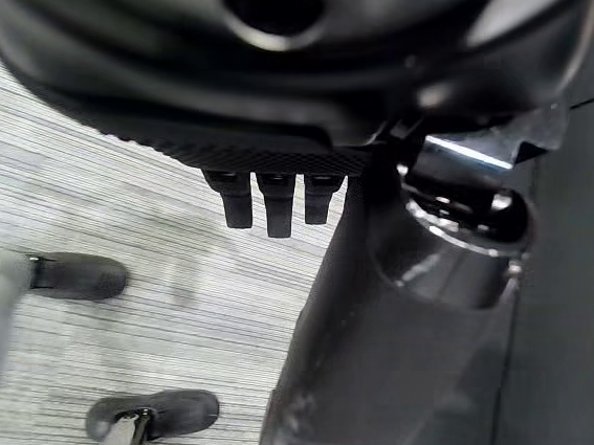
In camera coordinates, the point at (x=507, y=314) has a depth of 0.651 m.
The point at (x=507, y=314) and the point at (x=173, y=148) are 0.780 m apart.
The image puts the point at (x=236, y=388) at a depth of 0.610 m.
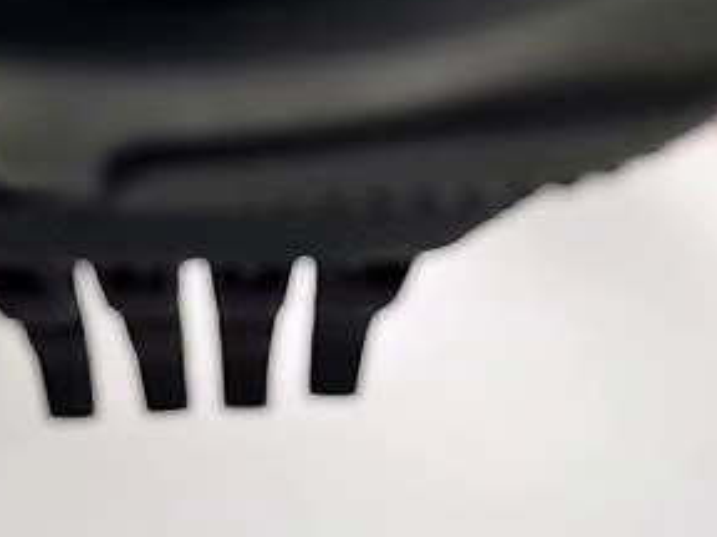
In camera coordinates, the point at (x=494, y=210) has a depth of 0.076 m.
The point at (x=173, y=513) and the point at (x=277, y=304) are 0.598 m apart.
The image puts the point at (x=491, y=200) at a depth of 0.072 m.
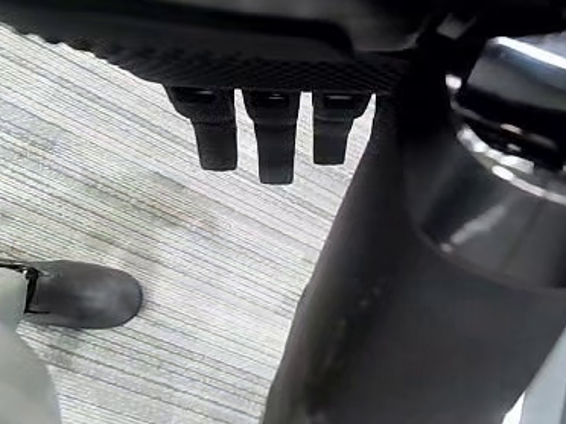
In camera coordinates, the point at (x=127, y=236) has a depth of 0.587 m.
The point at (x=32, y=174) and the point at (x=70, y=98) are 0.100 m apart.
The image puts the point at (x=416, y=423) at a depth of 0.090 m.
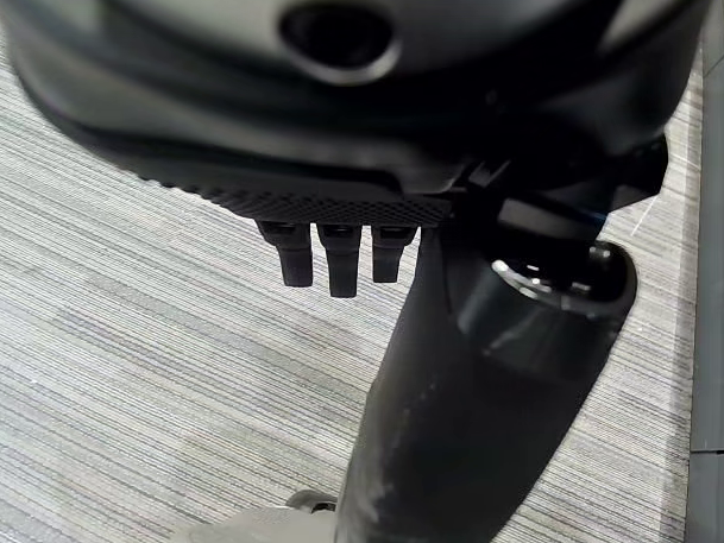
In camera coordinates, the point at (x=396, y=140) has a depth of 0.058 m.
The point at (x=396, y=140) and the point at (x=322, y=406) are 0.531 m apart.
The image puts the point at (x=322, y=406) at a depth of 0.536 m.
